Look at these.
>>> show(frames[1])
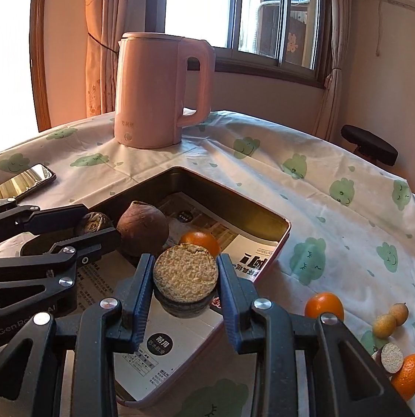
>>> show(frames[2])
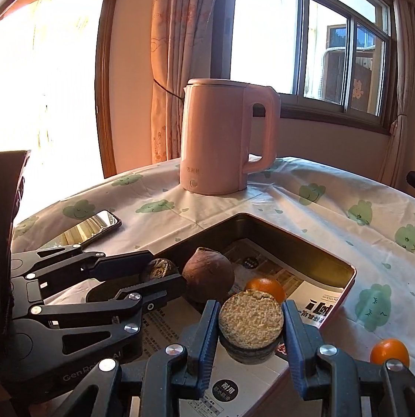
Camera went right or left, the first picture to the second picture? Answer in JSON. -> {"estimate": "left"}
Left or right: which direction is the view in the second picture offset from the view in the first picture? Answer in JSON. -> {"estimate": "left"}
